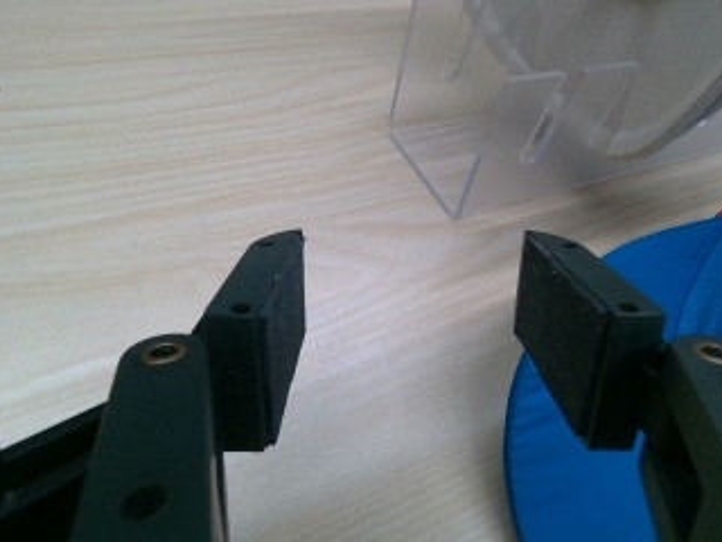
1. If I'm looking through this camera, how far away is the spot at <323, 91> (centimetres)? A rough figure will do. Tell me briefly.
It's 27 cm away.
2. Depth reading at the spot at <472, 448> (centimetres)? A rough figure will do. Tell me briefly.
Depth: 15 cm.
3. Does the stand located at <490, 147> lie farther from the camera than the spot at <91, 369>? Answer yes or no.
Yes.
4. Which is farther out, the spot at <350, 50> or the spot at <610, 235>? Tell me briefly.
The spot at <350, 50>, it's more distant.
5. Report the depth value at the spot at <416, 235>. Measure in centimetres. A rough figure will do. Tell me briefly.
Roughly 21 cm.
6. Please report the distance between the lens and the spot at <368, 165>. Measure in centimetres. A rough figure will do. Tell me briefly.
Around 23 cm.
7. Estimate how far the spot at <91, 369> lies from the stand located at <490, 147> in the physical scene. Measure in centimetres. A rough figure will do. Tell me briefly.
About 16 cm.
8. So how far is the spot at <368, 165> from the spot at <610, 235> (centimetres)? A rough figure will do. Tell me briefly.
Close to 12 cm.
